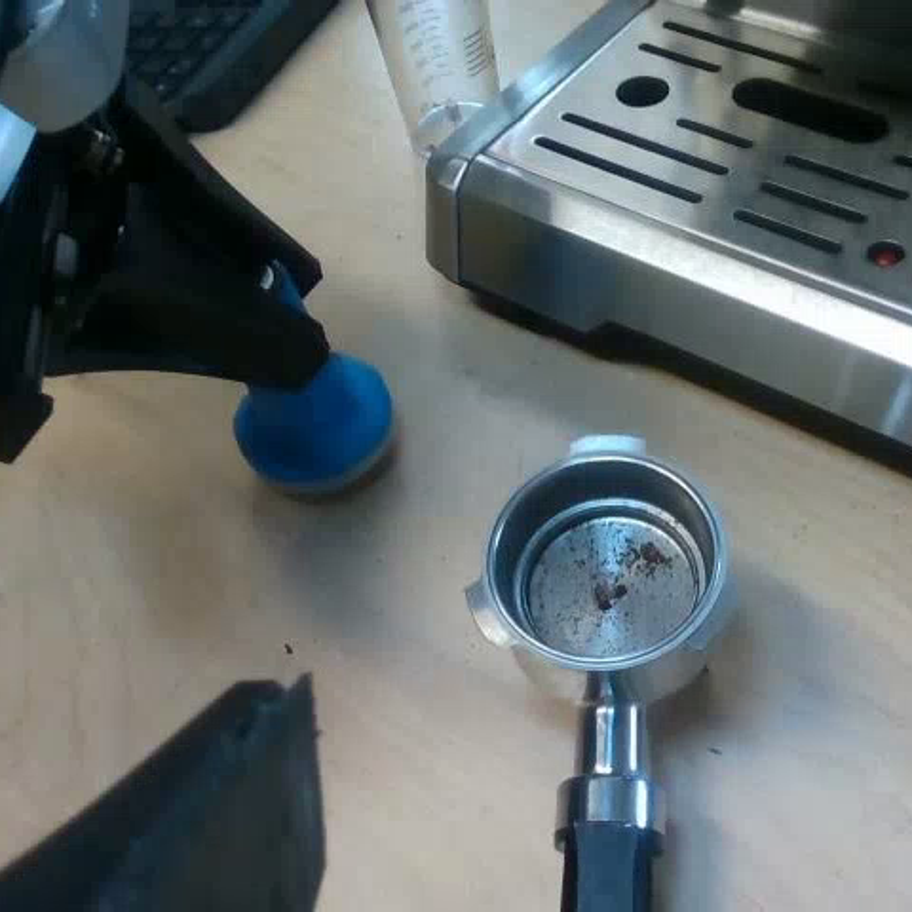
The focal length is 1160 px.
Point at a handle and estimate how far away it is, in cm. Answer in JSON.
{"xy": [608, 855], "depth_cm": 26.3}
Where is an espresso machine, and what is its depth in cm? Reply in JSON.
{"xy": [909, 213], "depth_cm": 35.4}
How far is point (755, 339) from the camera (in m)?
0.348
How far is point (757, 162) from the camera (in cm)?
37.7
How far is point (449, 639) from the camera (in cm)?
34.3
